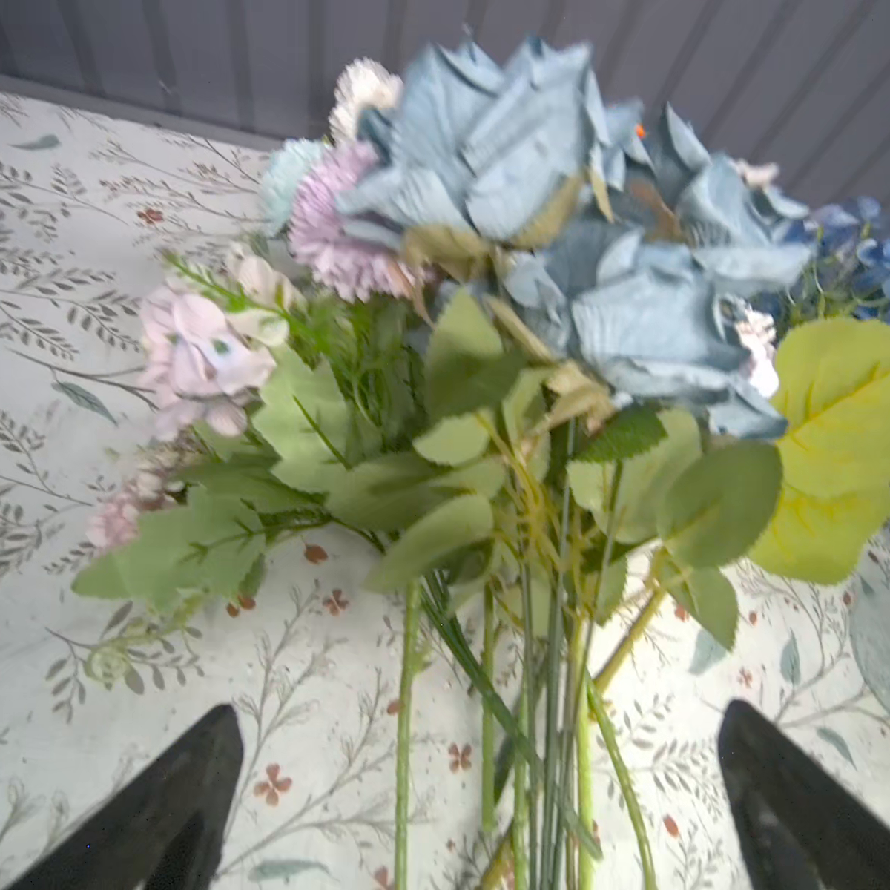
To point the jaws dead-on at the flowers @ (535, 347), how much should they move horizontally and vertically in the gripper's own frame? I need it in m. Just the number. Positive means right and up. 0.020, 0.043
Compute the distance along the gripper's forward axis from the finger tips to the flowers @ (535, 347). I need it in m. Just the number. 0.092
